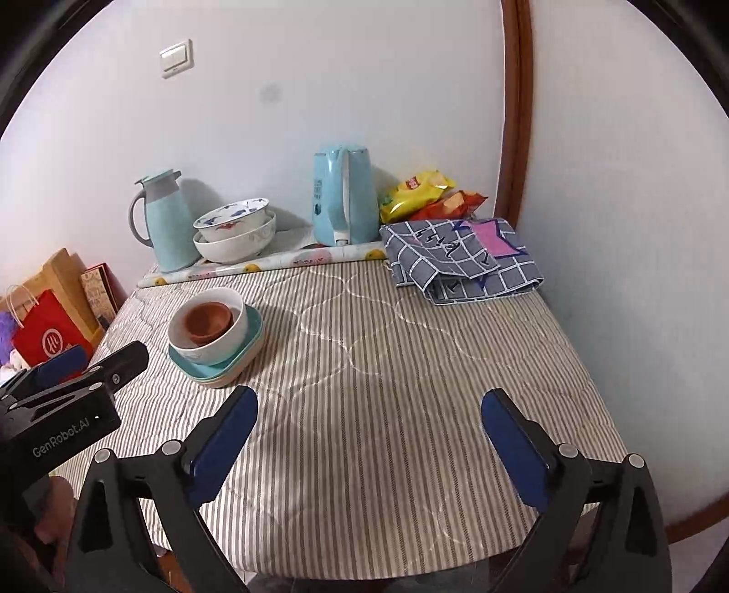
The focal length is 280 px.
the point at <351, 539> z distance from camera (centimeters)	20
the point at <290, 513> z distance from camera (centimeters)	22
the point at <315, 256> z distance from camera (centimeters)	53
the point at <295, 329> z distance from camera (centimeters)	42
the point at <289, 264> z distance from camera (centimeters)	53
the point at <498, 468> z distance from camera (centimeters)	25
